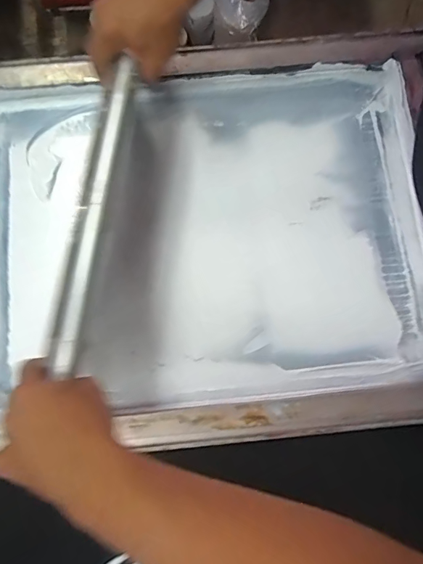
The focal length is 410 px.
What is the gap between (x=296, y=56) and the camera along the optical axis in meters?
0.499

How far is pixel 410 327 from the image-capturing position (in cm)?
50.9

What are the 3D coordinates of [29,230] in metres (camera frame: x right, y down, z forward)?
(-0.230, -0.070, 0.502)

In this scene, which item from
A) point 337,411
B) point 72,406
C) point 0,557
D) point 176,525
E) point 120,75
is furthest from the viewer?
point 0,557

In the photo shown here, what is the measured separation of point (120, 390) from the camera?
48.5 centimetres

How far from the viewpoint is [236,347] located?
1.646 feet

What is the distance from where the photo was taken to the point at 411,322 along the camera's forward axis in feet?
1.667

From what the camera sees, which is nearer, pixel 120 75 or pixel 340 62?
pixel 120 75

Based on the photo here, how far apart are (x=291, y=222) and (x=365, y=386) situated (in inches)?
8.29

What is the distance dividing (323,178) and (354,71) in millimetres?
162

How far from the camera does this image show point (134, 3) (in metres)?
0.334

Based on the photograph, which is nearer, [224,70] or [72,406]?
[72,406]

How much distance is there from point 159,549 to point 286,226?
14.31 inches

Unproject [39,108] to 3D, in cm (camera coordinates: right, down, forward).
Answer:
(-23.1, -23.7, 51.2)

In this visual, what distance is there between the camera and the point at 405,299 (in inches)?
20.08

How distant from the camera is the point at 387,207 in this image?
51.7 centimetres

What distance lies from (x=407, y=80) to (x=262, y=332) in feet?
1.229

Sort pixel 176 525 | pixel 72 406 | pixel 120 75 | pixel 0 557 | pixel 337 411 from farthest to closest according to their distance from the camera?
pixel 0 557, pixel 337 411, pixel 120 75, pixel 72 406, pixel 176 525

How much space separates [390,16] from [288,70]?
150.6cm

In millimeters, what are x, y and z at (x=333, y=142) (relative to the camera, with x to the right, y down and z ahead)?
(162, -189, 519)

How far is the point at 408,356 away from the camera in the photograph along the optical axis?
1.668ft

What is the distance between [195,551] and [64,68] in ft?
1.720
